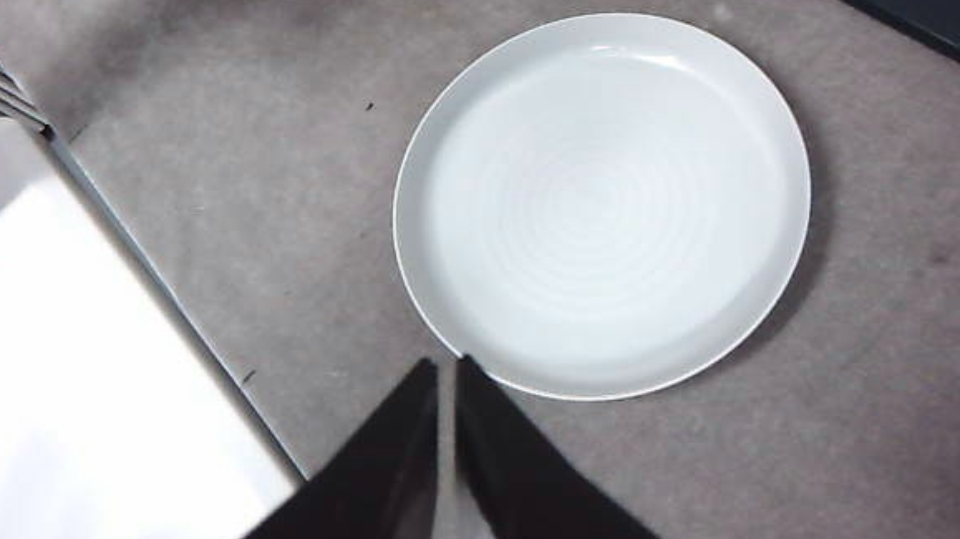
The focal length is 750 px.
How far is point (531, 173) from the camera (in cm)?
36.5
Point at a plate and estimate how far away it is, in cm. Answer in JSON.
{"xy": [601, 203], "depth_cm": 34.8}
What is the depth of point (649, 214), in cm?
33.8
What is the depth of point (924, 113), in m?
0.315
